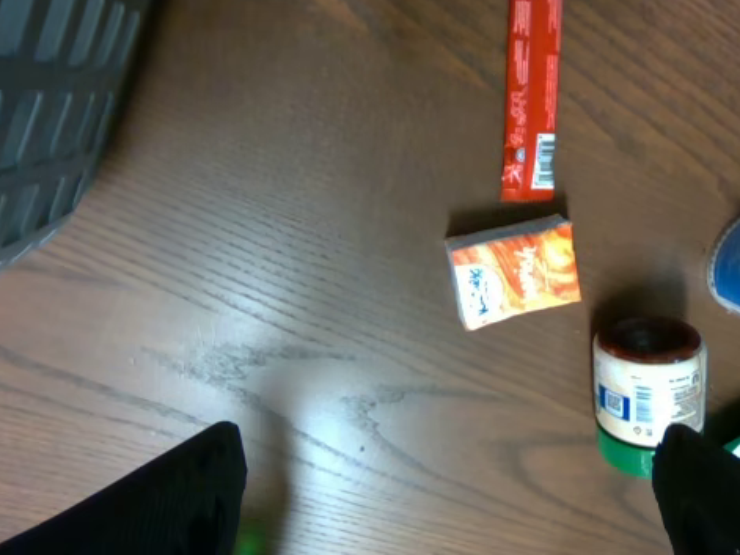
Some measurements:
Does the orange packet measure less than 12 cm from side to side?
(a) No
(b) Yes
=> (b)
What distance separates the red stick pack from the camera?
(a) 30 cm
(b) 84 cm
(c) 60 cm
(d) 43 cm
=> (a)
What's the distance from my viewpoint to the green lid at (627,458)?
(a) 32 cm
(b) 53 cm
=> (a)
